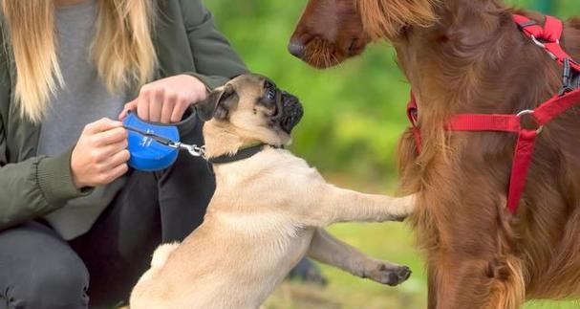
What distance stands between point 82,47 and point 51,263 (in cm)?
104

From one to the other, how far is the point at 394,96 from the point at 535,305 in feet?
17.3

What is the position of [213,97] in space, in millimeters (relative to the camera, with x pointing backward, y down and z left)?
(-6496, -171, 228)

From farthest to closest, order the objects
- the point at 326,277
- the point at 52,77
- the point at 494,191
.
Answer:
the point at 326,277 > the point at 52,77 > the point at 494,191

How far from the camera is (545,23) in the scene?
235 inches

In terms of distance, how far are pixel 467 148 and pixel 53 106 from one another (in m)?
1.73

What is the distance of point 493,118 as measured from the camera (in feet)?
18.7

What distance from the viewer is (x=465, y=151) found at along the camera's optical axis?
5.75 m

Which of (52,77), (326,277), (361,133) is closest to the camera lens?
(52,77)

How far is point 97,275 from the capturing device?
279 inches

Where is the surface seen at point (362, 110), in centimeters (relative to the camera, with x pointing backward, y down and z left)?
(-1427, -29, -48)

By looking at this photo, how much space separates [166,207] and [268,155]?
1.53 feet

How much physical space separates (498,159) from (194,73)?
1.66 metres

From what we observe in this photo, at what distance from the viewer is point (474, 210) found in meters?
5.73

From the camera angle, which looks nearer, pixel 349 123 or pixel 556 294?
pixel 556 294

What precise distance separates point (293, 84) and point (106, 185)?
7.07m

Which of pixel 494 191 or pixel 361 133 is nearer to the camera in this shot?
pixel 494 191

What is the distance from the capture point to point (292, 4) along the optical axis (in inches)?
583

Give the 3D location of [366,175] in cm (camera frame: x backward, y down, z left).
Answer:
(-1393, 13, -49)

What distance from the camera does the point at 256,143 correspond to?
6673 millimetres

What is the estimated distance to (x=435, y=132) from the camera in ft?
19.2

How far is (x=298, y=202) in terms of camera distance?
6.44m
